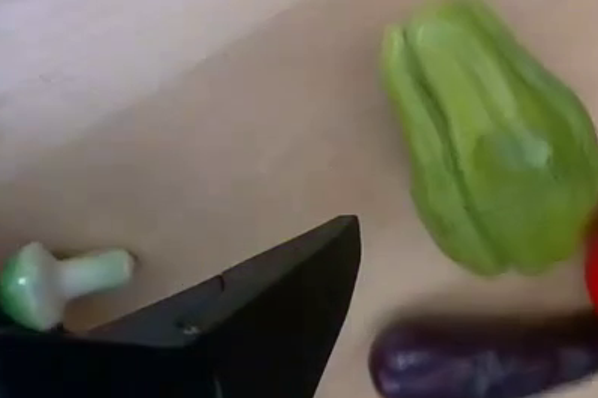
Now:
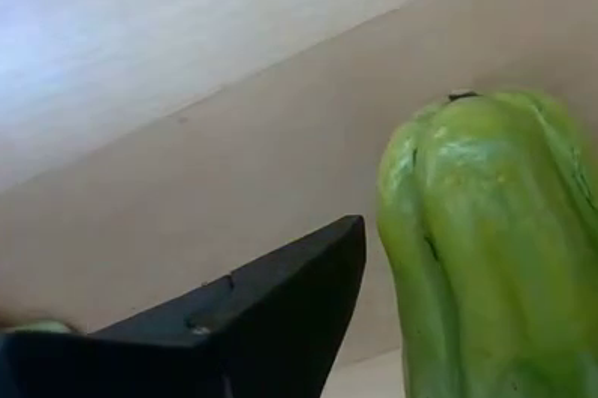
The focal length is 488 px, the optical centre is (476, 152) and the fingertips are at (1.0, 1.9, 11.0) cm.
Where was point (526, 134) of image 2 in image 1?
[469, 18]
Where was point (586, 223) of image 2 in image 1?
[511, 64]
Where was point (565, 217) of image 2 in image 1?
[499, 60]
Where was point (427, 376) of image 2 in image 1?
[432, 172]
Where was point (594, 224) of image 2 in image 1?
[515, 65]
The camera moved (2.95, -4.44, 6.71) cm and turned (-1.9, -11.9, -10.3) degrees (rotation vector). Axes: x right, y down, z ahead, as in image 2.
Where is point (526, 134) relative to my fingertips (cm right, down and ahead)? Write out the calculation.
In image 1: (469, 18)
Lens distortion: small
With the camera's turn undone = (469, 18) rotated by (1.9, 11.9, 10.3) degrees = (598, 7)
Shift in y = 7 - 134 = -127 px
Pixels from centre = 7 - 152 = -145 px
Depth = (focal length * move down - pixels from centre * move ahead) / shift = (488 * (-4.44) - (-145) * 6.71) / (-127) = (-2166.72 - (-972.95)) / (-127) = -1193.77 / (-127) = 9.4 cm
Right of the camera = (x - centre x) * depth / focal length = (526 - 476) * 9.4 / 488 = 1.0 cm
Down from the camera = (y - centre y) * depth / focal length = (134 - 152) * 9.4 / 488 = -0.3 cm
Offset = (right, down, depth) - fingertips = (1.0, -0.3, 9.4) - (1.0, 1.9, 11.0) = (0.0, -2.2, -1.6) cm
Would closing now pinch that exact spot? no
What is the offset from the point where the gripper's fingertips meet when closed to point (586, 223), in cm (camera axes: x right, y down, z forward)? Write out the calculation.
In image 1: (511, 64)
Lens distortion: small
With the camera's turn undone = (511, 64) rotated by (1.9, 11.9, 10.3) degrees = (634, 61)
Shift in y = 61 - 223 = -162 px
Pixels from centre = 61 - 152 = -91 px
Depth = (focal length * move down - pixels from centre * move ahead) / shift = (488 * (-4.44) - (-91) * 6.71) / (-162) = (-2166.72 - (-610.61)) / (-162) = -1556.11 / (-162) = 9.6 cm
Right of the camera = (x - centre x) * depth / focal length = (586 - 476) * 9.6 / 488 = 2.2 cm
Down from the camera = (y - centre y) * depth / focal length = (223 - 152) * 9.6 / 488 = 1.4 cm
Offset = (right, down, depth) - fingertips = (2.2, 1.4, 9.6) - (1.0, 1.9, 11.0) = (1.2, -0.5, -1.4) cm
Would closing now pinch that exact spot? yes
